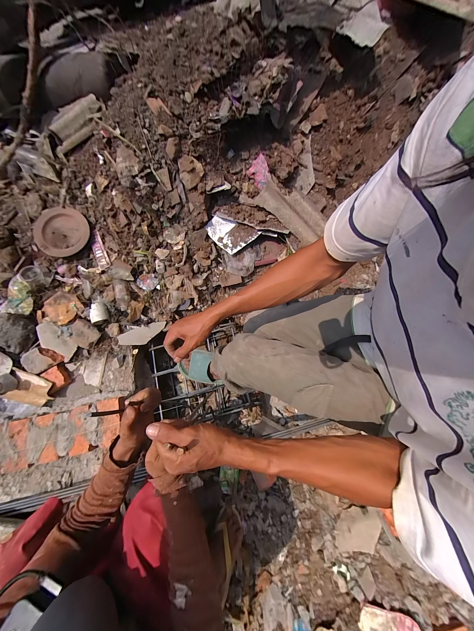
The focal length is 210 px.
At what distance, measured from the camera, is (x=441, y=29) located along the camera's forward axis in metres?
0.696

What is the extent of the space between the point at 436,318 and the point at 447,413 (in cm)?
9.3

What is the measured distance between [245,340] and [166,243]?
0.585 meters

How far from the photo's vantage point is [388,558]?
65.2 centimetres

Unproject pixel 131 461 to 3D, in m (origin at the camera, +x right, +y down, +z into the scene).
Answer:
(-0.215, 0.297, 0.430)

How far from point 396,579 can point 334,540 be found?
0.629ft

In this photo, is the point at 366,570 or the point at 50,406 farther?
the point at 50,406

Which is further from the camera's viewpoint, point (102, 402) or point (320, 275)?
point (102, 402)

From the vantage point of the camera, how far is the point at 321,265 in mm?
389

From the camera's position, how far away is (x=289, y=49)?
1.957 feet

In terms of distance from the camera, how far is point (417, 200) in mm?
222

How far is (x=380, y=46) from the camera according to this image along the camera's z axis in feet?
2.317

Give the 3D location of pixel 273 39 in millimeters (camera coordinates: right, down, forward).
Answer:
(99, -748, 573)

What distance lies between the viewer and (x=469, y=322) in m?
0.176

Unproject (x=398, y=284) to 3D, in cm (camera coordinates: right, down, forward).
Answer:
(20.5, -3.9, 26.8)

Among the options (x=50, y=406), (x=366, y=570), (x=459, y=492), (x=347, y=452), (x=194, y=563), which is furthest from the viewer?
(x=50, y=406)

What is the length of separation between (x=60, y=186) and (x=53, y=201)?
69 mm

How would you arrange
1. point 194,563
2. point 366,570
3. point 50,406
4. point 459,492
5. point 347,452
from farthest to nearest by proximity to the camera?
point 50,406, point 366,570, point 194,563, point 347,452, point 459,492

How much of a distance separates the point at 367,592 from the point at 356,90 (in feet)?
5.343

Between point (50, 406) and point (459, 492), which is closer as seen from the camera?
point (459, 492)

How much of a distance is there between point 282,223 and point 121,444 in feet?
2.526

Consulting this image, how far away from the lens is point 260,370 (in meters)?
0.386

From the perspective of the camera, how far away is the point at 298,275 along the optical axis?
0.400 m
